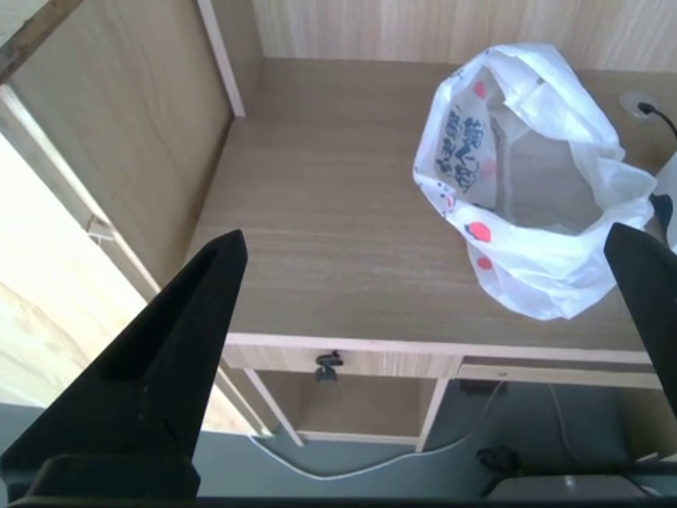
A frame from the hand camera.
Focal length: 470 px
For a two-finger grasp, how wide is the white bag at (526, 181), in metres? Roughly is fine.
About 0.27 metres.
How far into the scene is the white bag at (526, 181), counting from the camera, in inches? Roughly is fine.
About 23 inches.
